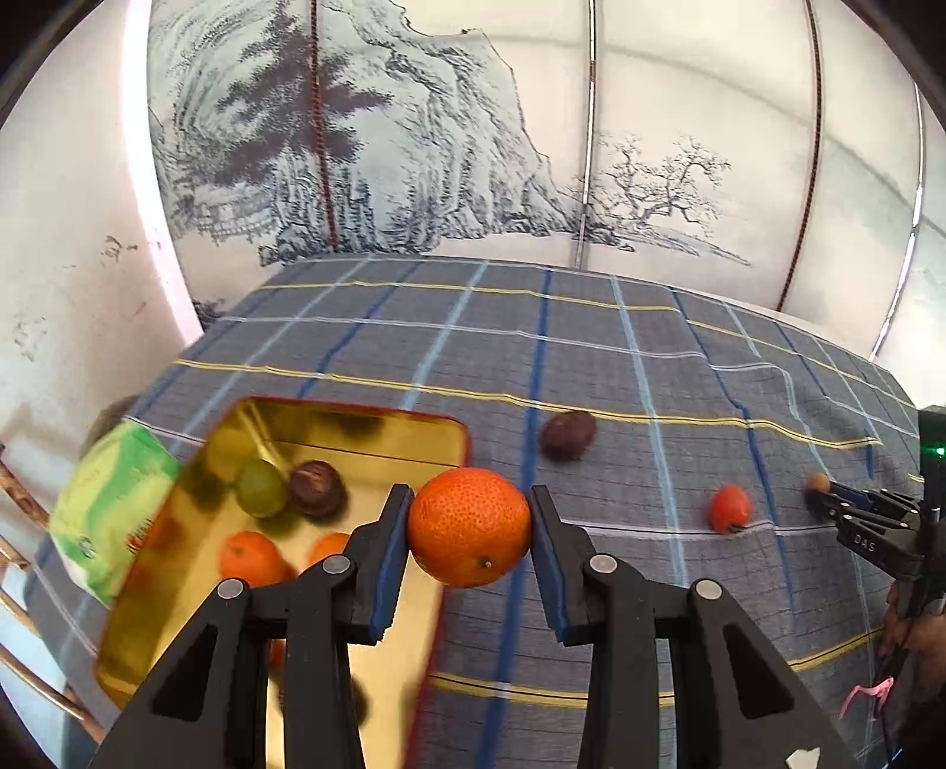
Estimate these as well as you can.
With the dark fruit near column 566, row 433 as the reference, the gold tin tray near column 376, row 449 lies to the left in the picture.
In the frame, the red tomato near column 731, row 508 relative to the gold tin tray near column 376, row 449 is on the right.
